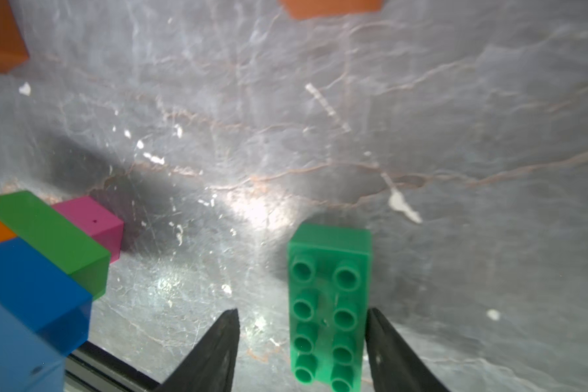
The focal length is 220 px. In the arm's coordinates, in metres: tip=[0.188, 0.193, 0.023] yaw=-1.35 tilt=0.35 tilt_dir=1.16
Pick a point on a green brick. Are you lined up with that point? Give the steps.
Green brick: pixel (330, 253)
Spot straight below the gripper: (302, 320)
Offset right in the picture: about 0.012 m
Offset up in the picture: about 0.033 m
Picture right, in the arm's axes = (cos(yaw), sin(yaw)) = (cos(-1.35), sin(-1.35)) = (0.219, -0.976)
Picture up, in the arm's axes = (-sin(yaw), cos(yaw)) = (0.976, 0.219)
Move = offset right * picture right + offset up * picture up = 0.012 * (0.219, -0.976) + 0.033 * (0.976, 0.219) = (0.035, -0.004) m
Goal = tip + move = (0.188, 0.193) + (0.035, -0.004) = (0.223, 0.189) m
Length of the move = sqrt(0.035^2 + (-0.004)^2) = 0.035 m
Lined up (within 0.02 m)? 0.035 >= 0.02, so no
